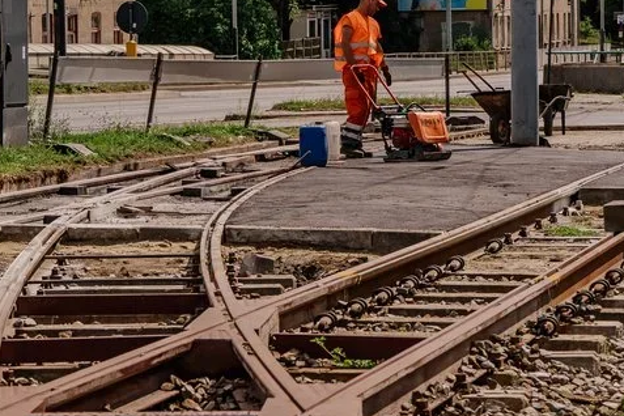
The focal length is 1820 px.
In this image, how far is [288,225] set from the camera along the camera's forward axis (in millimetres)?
13998

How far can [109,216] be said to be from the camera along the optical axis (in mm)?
15055

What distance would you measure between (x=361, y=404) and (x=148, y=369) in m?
1.21

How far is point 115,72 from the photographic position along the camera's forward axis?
26.3 m

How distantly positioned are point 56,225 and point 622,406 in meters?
7.43

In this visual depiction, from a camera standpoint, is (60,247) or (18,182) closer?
(60,247)

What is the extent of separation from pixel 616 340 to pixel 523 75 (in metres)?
15.2

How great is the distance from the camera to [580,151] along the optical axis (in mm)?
22933

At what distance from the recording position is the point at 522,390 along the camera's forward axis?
7.92 metres

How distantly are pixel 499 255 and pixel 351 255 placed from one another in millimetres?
1098

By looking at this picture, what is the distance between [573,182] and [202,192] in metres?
3.65

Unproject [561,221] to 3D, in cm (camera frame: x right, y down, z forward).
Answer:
(209, 11, 1517)

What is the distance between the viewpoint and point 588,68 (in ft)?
149

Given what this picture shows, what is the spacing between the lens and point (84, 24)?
72568mm

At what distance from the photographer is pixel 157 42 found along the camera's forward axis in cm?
7991

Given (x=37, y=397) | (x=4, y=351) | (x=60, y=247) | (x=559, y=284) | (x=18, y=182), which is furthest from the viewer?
(x=18, y=182)

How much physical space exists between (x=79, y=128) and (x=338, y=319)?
1832 centimetres

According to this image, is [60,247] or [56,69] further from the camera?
[56,69]

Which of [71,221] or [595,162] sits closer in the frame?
[71,221]

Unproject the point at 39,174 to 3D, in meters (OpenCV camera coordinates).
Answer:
(-2.80, -0.34, 18.77)

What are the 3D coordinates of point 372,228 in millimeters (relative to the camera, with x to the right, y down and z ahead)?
(451, 152, 13629)

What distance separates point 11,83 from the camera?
1980 centimetres

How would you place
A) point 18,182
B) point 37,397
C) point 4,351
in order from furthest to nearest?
point 18,182, point 4,351, point 37,397
